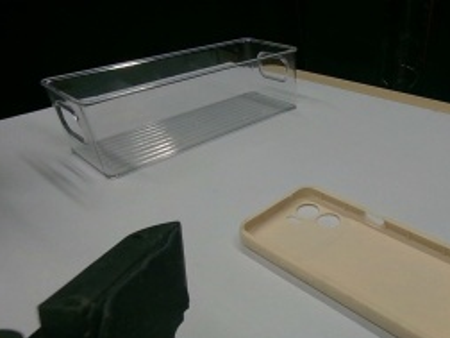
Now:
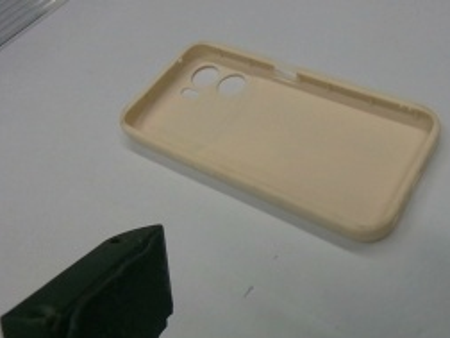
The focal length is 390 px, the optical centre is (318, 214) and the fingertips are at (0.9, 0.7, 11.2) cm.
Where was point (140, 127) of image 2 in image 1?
[254, 236]
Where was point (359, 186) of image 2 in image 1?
[435, 312]
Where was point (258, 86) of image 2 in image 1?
[349, 225]
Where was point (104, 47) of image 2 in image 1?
[230, 177]
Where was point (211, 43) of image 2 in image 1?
[317, 188]
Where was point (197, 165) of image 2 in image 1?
[299, 271]
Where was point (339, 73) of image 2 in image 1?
[417, 228]
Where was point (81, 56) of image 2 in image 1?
[211, 179]
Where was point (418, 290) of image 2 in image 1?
out of view
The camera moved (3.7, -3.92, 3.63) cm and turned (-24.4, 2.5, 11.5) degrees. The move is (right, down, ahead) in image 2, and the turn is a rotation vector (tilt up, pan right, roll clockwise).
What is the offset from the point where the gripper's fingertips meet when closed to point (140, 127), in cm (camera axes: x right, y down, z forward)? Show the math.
Same point in image 1: (254, 236)
Lens distortion: small
Corrected for the turn = (254, 236) rotated by (24.4, -2.5, -11.5) degrees = (220, 79)
Shift in x = 220 - 140 = 80 px
Pixels from centre = 220 - 318 = -98 px
Depth = (focal length · move right - pixels from centre · move ahead) / shift = (390 · 3.7 - (-98) · 3.63) / 80 = (1443 - (-355.74)) / 80 = 1798.74 / 80 = 22.5 cm
Right of the camera = (x - centre x) · depth / focal length = (140 - 318) · 22.5 / 390 = -10.3 cm
Down from the camera = (y - centre y) · depth / focal length = (127 - 214) · 22.5 / 390 = -5.0 cm
From the fingertips = (right, down, depth) - fingertips = (-10.3, -5.0, 22.5) - (0.9, 0.7, 11.2) = (-11.2, -5.7, 11.3) cm
Between the fingers? no
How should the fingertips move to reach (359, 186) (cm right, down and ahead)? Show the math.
Same point in image 1: (435, 312)
Lens distortion: small
Corrected for the turn = (435, 312) rotated by (24.4, -2.5, -11.5) degrees = (416, 121)
Shift in y = 121 - 186 = -65 px
Pixels from centre = 121 - 214 = -93 px
Depth = (focal length · move down - pixels from centre · move ahead) / shift = (390 · (-3.92) - (-93) · 3.63) / (-65) = (-1528.8 - (-337.59)) / (-65) = -1191.21 / (-65) = 18.3 cm
Right of the camera = (x - centre x) · depth / focal length = (359 - 318) · 18.3 / 390 = 1.9 cm
Down from the camera = (y - centre y) · depth / focal length = (186 - 214) · 18.3 / 390 = -1.3 cm
From the fingertips = (right, down, depth) - fingertips = (1.9, -1.3, 18.3) - (0.9, 0.7, 11.2) = (1.0, -2.0, 7.1) cm
Between the fingers? no
